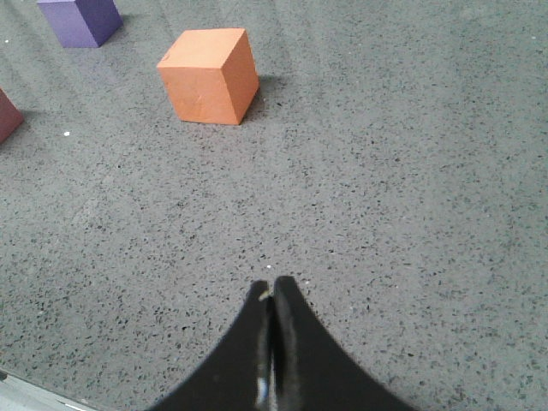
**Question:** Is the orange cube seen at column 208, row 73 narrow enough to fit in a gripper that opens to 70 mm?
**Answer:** No

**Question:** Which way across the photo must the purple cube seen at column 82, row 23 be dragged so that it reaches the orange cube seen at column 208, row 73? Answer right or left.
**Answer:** Right

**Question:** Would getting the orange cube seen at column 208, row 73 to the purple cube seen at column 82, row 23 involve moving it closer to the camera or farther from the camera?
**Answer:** Farther

